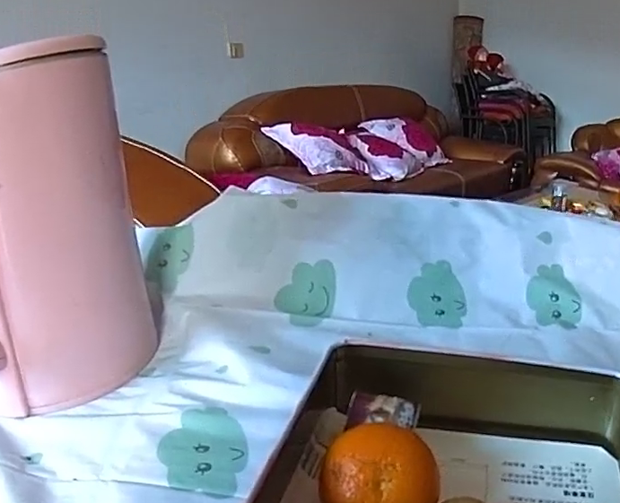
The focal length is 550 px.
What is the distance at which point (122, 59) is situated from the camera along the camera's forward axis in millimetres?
2401

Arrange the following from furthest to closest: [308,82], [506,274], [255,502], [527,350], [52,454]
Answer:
[308,82], [506,274], [527,350], [52,454], [255,502]

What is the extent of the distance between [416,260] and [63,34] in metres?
2.325

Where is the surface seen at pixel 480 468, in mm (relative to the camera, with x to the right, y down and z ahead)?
(80, 98, 231)

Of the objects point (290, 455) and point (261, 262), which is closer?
point (290, 455)

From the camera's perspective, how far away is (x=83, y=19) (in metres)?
2.205

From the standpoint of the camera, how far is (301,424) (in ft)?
0.691

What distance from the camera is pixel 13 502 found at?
0.207 meters

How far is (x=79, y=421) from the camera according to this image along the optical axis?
276 millimetres

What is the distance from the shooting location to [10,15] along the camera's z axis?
1.944 m

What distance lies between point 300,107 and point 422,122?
1104mm

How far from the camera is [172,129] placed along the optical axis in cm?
268.0

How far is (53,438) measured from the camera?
264mm

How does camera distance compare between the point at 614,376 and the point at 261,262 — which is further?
the point at 261,262

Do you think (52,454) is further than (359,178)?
No

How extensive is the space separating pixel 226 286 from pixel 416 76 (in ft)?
13.308

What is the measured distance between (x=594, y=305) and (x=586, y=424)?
17.2 cm

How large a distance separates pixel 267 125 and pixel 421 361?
2593 millimetres

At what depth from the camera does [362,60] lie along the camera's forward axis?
11.937 feet

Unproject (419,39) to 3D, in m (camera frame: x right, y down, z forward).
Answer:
(0.827, -1.730, 4.086)

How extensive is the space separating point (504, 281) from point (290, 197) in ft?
0.603

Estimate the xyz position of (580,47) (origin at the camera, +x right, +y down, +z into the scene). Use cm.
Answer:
(210.9, -179.5, 387.1)

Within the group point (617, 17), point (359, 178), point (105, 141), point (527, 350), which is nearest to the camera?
point (105, 141)
